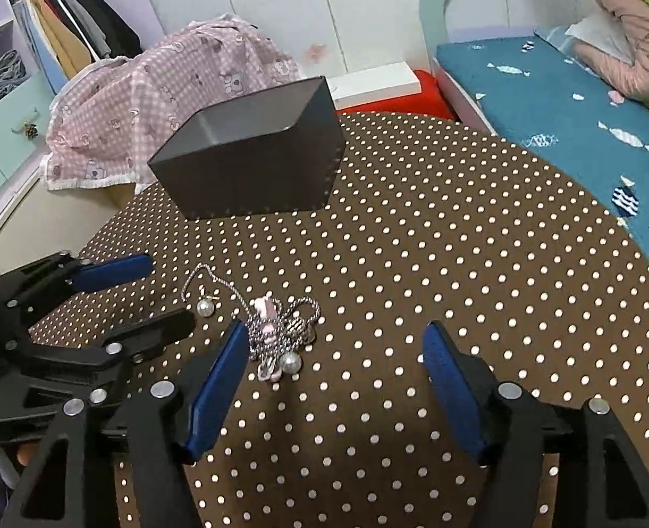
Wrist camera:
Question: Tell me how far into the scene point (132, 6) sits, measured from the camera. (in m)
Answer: approx. 0.932m

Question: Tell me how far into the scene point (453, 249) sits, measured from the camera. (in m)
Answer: approx. 0.181m

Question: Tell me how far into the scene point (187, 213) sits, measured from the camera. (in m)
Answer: approx. 0.280m

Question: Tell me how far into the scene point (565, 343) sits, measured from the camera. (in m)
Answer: approx. 0.123m

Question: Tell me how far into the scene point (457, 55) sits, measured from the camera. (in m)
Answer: approx. 1.027m

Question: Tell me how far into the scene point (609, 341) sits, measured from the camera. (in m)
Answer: approx. 0.112m

